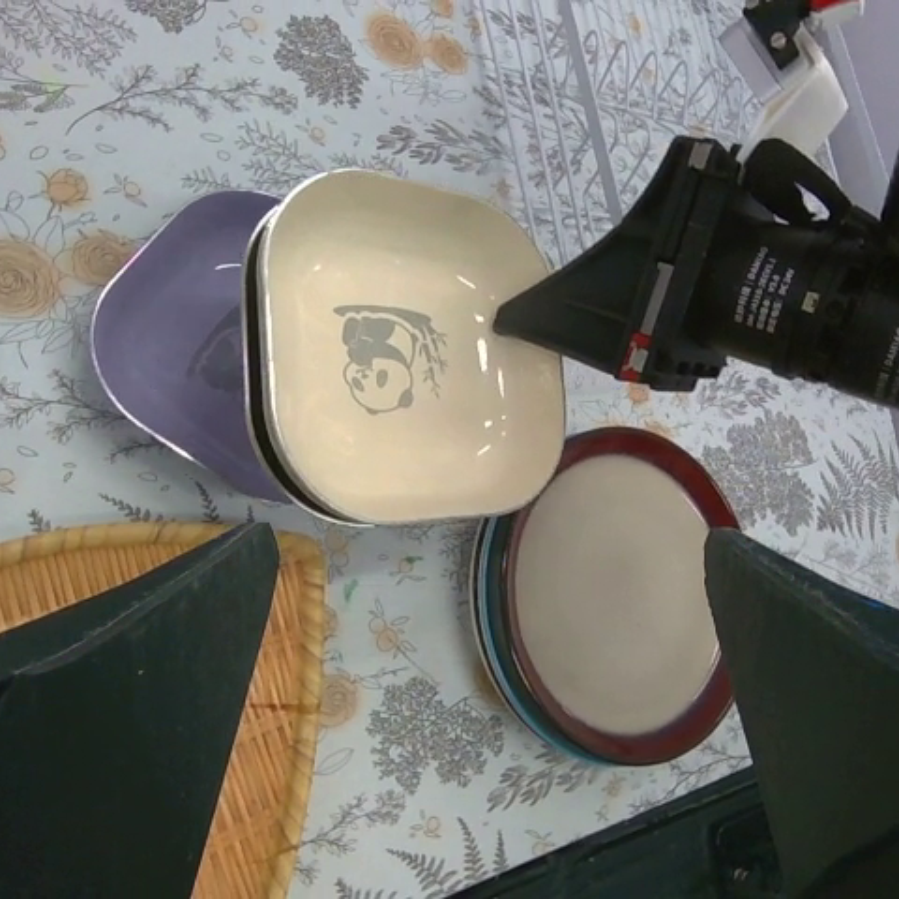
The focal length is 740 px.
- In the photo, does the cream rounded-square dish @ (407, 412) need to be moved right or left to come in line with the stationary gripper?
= right
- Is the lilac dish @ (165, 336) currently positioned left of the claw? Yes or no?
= Yes.
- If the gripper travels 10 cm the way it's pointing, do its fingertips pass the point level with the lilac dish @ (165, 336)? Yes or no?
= No.
